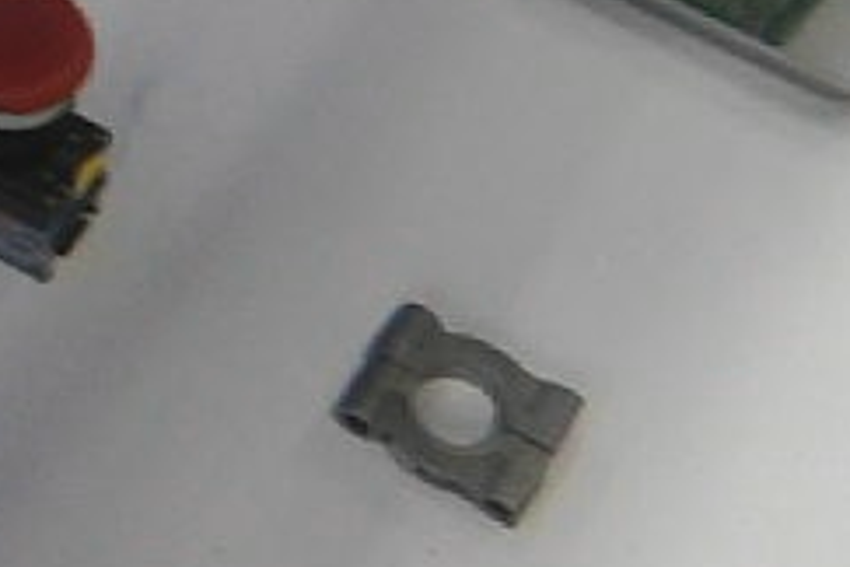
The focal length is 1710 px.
Looking at the image, the grey clamp block seen at (463, 414) is positioned relative to the red push-button in this vertical direction: down.
The side of the image the grey clamp block seen at (463, 414) must move toward to reach the red push-button is the left.
